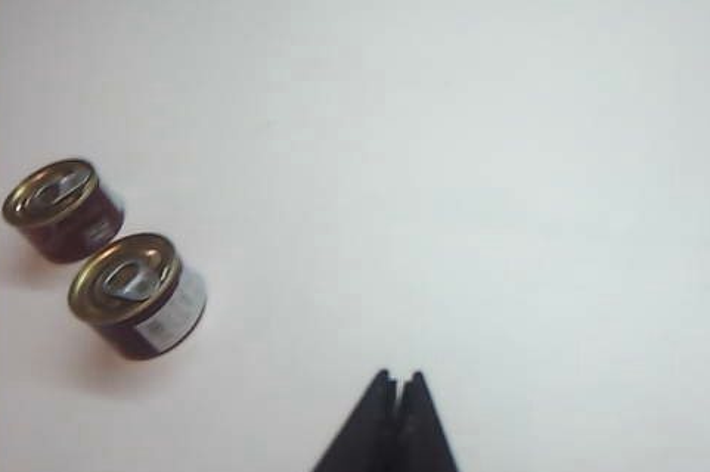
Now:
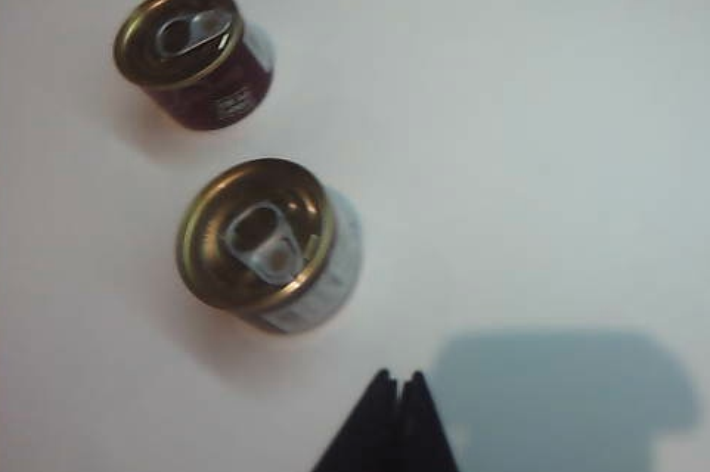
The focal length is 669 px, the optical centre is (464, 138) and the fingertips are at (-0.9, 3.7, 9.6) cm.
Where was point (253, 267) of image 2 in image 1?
[124, 296]
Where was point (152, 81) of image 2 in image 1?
[34, 220]
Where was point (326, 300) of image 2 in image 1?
[183, 316]
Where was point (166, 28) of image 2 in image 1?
[42, 191]
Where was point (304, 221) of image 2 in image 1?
[159, 264]
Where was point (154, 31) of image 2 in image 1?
[33, 194]
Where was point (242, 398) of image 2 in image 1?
[124, 406]
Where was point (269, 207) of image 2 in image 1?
[133, 262]
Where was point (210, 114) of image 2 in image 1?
[79, 243]
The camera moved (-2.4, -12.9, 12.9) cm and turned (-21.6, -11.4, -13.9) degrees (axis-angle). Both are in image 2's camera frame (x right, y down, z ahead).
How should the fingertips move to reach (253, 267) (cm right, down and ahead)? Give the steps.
Same point in image 1: (124, 296)
Lens distortion: small
Without the rotation = (124, 296) rotated by (21.6, 11.4, 13.9) degrees = (281, -25)
Shift in y = -25 − 267 = -292 px
Pixels from centre = -25 − 138 = -163 px
Depth = (focal length × move down − pixels from centre × move ahead) ÷ shift = (669 × (-12.9) − (-163) × 12.9) ÷ (-292) = (-8630.1 − (-2102.7)) ÷ (-292) = -6527.4 ÷ (-292) = 22.4 cm
Right of the camera = (x − centre x) × depth ÷ focal length = (253 − 464) × 22.4 ÷ 669 = -7.1 cm
Down from the camera = (y − centre y) × depth ÷ focal length = (267 − 138) × 22.4 ÷ 669 = 4.3 cm
Offset = (right, down, depth) − fingertips = (-7.1, 4.3, 22.4) − (-0.9, 3.7, 9.6) = (-6.2, 0.6, 12.8) cm
Is that point where the fingertips would close? no
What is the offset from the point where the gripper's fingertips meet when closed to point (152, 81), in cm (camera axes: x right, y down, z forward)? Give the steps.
Same point in image 1: (34, 220)
Lens distortion: small
Without the rotation = (34, 220) rotated by (21.6, 11.4, 13.9) degrees = (210, -117)
Shift in y = -117 − 81 = -198 px
Pixels from centre = -117 − 138 = -255 px
Depth = (focal length × move down − pixels from centre × move ahead) ÷ shift = (669 × (-12.9) − (-255) × 12.9) ÷ (-198) = (-8630.1 − (-3289.5)) ÷ (-198) = -5340.6 ÷ (-198) = 27.0 cm
Right of the camera = (x − centre x) × depth ÷ focal length = (152 − 464) × 27.0 ÷ 669 = -12.6 cm
Down from the camera = (y − centre y) × depth ÷ focal length = (81 − 138) × 27.0 ÷ 669 = -2.3 cm
Offset = (right, down, depth) − fingertips = (-12.6, -2.3, 27.0) − (-0.9, 3.7, 9.6) = (-11.7, -6.0, 17.4) cm
Is that point where the fingertips would close? no
